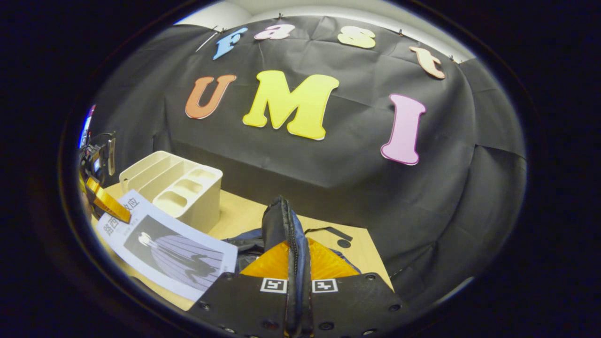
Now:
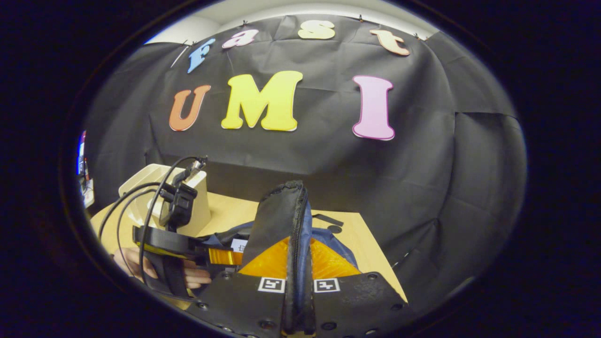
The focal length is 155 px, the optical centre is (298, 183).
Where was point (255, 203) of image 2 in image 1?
[264, 209]
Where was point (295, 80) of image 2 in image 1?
[330, 87]
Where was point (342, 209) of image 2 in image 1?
[352, 224]
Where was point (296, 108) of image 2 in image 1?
[327, 116]
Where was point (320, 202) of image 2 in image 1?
[333, 215]
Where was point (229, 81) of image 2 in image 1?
[258, 75]
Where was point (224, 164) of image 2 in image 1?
[240, 162]
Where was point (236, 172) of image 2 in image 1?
[251, 173]
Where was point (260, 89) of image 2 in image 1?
[291, 89]
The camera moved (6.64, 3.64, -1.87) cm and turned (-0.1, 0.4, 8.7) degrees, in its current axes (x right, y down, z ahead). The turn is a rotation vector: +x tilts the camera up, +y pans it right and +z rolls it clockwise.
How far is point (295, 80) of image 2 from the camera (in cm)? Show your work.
Match in image 1: (330, 87)
Lens distortion: too large to triangulate
Estimated depth ≈ 48.3 cm
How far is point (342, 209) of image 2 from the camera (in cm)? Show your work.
Match in image 1: (352, 224)
Lens distortion: too large to triangulate
Estimated depth ≈ 63.5 cm
